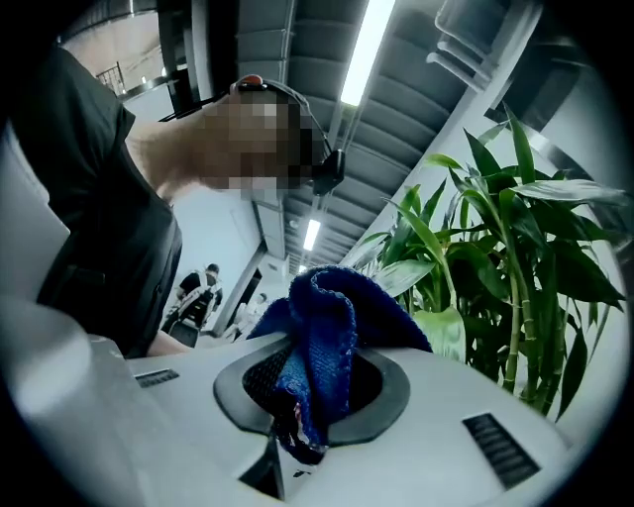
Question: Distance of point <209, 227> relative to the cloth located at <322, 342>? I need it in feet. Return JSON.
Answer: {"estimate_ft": 10}

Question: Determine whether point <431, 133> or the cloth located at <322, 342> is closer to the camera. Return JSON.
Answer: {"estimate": "cloth located at <322, 342>"}

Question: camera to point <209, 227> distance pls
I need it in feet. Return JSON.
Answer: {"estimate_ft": 8}

